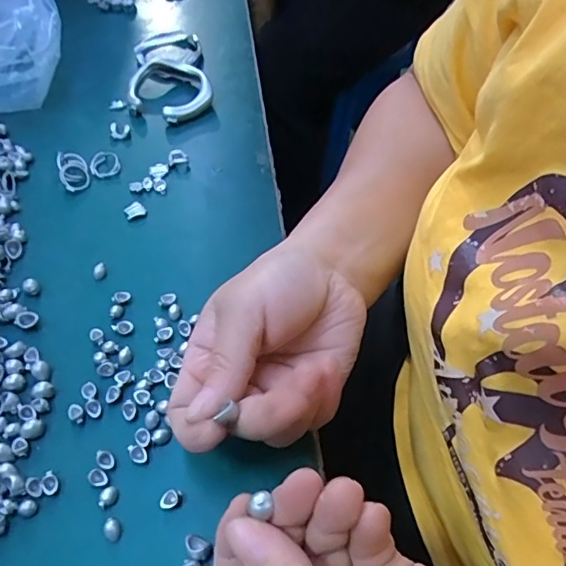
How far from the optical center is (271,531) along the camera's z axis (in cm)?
16.5

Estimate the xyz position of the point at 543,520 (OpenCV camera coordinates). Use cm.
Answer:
(8.5, 7.8, 16.2)

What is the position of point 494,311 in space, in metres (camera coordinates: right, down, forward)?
(0.078, 0.011, 0.189)

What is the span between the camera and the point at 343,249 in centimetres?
26.2

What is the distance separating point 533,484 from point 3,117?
440 millimetres

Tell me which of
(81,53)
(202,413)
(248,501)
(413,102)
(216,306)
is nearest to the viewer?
(248,501)

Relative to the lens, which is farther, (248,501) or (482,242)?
(482,242)

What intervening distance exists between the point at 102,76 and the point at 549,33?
1.265 ft

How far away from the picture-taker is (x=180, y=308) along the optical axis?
298 mm

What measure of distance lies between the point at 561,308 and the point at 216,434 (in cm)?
13.4

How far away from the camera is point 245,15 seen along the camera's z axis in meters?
0.504

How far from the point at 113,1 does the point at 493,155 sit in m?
0.447

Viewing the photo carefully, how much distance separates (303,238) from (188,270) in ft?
0.319

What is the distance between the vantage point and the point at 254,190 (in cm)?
37.0

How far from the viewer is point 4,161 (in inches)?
14.53

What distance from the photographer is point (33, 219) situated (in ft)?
1.129

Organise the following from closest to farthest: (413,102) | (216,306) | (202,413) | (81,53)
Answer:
1. (202,413)
2. (216,306)
3. (413,102)
4. (81,53)

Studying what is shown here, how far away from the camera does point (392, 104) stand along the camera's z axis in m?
0.344

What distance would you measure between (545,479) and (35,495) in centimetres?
21.9

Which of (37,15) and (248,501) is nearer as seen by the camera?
(248,501)

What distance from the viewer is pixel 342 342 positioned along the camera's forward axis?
0.244 m

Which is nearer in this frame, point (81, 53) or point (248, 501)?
point (248, 501)

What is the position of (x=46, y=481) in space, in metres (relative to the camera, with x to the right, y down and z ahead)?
(-0.115, 0.096, 0.231)
